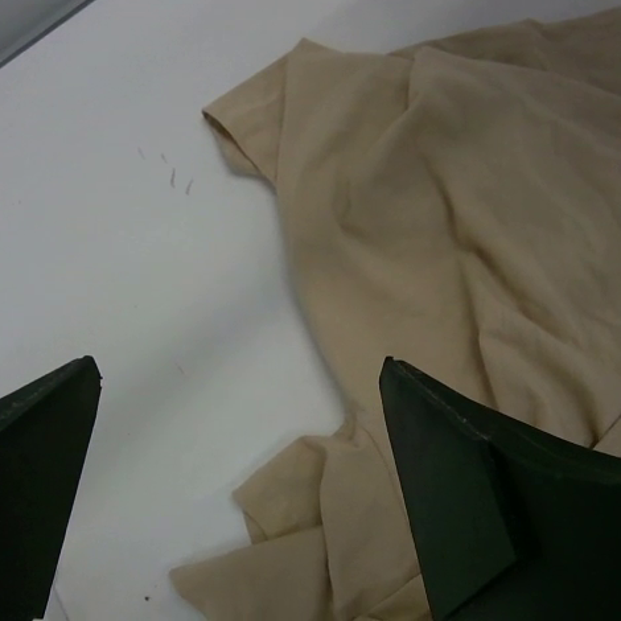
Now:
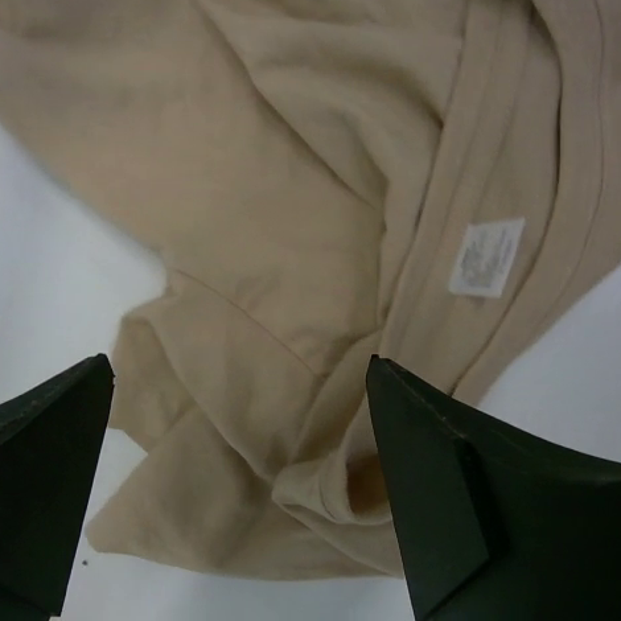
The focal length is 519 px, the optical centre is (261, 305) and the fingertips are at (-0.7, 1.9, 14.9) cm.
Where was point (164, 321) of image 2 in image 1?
[337, 459]
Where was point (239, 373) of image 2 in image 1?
[367, 525]
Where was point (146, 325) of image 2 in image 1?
[315, 451]
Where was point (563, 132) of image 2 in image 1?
out of view
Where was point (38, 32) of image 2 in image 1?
[353, 230]
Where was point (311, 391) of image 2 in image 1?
[411, 572]
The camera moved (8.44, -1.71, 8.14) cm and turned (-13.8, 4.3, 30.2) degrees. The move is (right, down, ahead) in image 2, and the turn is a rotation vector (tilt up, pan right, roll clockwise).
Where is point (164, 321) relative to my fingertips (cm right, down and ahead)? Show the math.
Same point in image 1: (337, 459)
Lens distortion: small
With the camera's turn undone = (337, 459) rotated by (13.8, -4.3, -30.2) degrees = (330, 288)
Shift in x = 330 - 164 = 166 px
Pixels from centre = 330 - 261 = 69 px
Depth = (focal length * move right - pixels from centre * move ahead) / shift = (519 * 8.44 - 69 * 8.14) / 166 = (4380.36 - 561.66) / 166 = 3818.7 / 166 = 23.0 cm
Right of the camera = (x - centre x) * depth / focal length = (164 - 261) * 23.0 / 519 = -4.3 cm
Down from the camera = (y - centre y) * depth / focal length = (321 - 305) * 23.0 / 519 = 0.7 cm
Offset = (right, down, depth) - fingertips = (-4.3, 0.7, 23.0) - (-0.7, 1.9, 14.9) = (-3.6, -1.2, 8.1) cm
Between the fingers? no
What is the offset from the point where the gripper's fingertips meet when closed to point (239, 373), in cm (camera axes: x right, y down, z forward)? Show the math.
Same point in image 1: (367, 525)
Lens distortion: small
With the camera's turn undone = (367, 525) rotated by (13.8, -4.3, -30.2) degrees = (382, 326)
Shift in x = 382 - 239 = 143 px
Pixels from centre = 382 - 261 = 121 px
Depth = (focal length * move right - pixels from centre * move ahead) / shift = (519 * 8.44 - 121 * 8.14) / 143 = (4380.36 - 984.94) / 143 = 3395.42 / 143 = 23.7 cm
Right of the camera = (x - centre x) * depth / focal length = (239 - 261) * 23.7 / 519 = -1.0 cm
Down from the camera = (y - centre y) * depth / focal length = (373 - 305) * 23.7 / 519 = 3.1 cm
Offset = (right, down, depth) - fingertips = (-1.0, 3.1, 23.7) - (-0.7, 1.9, 14.9) = (-0.3, 1.2, 8.8) cm
Between the fingers? no
